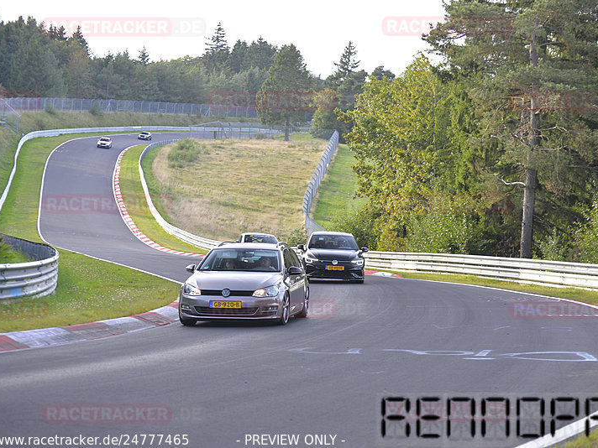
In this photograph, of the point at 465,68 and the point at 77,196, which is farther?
the point at 77,196

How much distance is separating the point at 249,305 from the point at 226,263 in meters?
1.75

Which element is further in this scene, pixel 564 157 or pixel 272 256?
pixel 564 157

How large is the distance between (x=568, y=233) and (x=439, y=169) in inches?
465

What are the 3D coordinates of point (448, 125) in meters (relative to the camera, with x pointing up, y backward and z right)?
(6.45, -50.20, 9.80)

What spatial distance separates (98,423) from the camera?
625cm

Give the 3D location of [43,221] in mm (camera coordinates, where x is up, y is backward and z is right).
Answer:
(132, -48232, -16164)

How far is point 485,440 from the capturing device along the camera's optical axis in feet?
20.2

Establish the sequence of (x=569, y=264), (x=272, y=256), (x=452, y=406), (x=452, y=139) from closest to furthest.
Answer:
(x=452, y=406)
(x=272, y=256)
(x=569, y=264)
(x=452, y=139)

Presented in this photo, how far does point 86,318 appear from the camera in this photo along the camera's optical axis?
529 inches

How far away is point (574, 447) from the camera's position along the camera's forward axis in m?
5.72

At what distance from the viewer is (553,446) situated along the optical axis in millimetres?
5846

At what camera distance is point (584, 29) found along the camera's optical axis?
1245 inches

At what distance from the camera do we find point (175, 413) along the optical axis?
6.62 metres

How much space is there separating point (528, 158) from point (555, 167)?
1.19 meters

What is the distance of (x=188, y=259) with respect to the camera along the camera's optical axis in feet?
116

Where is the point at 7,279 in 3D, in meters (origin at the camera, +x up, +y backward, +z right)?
(-1.02, -13.95, -5.34)

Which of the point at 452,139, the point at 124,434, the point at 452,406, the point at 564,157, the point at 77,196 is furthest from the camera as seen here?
the point at 77,196

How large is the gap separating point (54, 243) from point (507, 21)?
24.6 m

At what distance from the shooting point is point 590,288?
24.1 m

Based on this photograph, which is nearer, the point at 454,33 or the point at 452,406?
the point at 452,406

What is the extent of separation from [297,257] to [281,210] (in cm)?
4562

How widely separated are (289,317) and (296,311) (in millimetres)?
341
